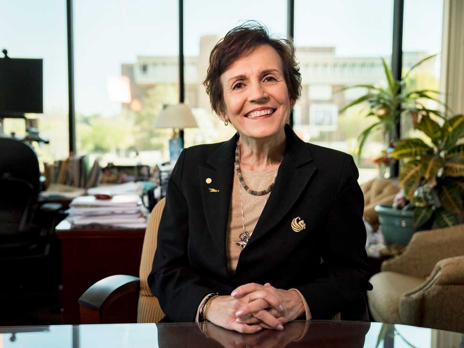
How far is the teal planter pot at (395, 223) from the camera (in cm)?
337.5
